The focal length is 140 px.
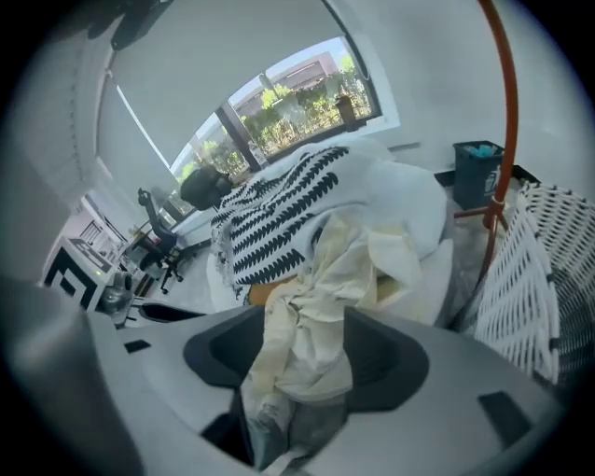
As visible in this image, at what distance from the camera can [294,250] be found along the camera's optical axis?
1.144 ft

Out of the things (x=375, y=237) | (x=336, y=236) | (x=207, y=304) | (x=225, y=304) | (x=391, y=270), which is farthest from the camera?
(x=207, y=304)

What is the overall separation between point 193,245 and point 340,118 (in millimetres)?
2050

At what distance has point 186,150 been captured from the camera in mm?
928

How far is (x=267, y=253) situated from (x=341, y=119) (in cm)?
85.6

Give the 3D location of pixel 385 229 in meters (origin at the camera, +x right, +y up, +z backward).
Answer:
(0.169, 0.018, -0.244)

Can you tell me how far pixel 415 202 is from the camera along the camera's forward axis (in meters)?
0.245

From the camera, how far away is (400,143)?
489 mm

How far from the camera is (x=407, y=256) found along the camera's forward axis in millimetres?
195

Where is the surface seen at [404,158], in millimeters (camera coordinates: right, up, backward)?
(516, 392, -530)

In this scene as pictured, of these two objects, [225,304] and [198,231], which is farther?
[198,231]

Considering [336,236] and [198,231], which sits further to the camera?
[198,231]

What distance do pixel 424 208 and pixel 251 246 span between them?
0.471 metres

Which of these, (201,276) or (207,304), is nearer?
(207,304)

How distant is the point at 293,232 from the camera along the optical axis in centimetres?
35.4

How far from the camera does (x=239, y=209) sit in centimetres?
59.7

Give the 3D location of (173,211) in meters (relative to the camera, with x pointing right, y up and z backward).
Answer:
(-1.737, 0.378, -1.605)

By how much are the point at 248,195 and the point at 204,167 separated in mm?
690

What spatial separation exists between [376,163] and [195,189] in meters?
1.111

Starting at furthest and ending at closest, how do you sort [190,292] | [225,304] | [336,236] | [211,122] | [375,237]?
[190,292] > [211,122] > [225,304] > [336,236] > [375,237]

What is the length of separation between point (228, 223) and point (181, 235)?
159.6 centimetres

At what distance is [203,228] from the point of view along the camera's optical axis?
129.6 centimetres

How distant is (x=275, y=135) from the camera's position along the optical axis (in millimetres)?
881
